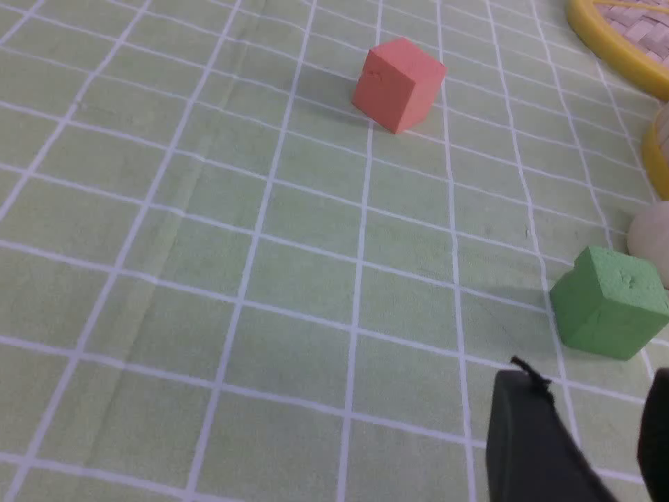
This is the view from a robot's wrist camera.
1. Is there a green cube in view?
yep
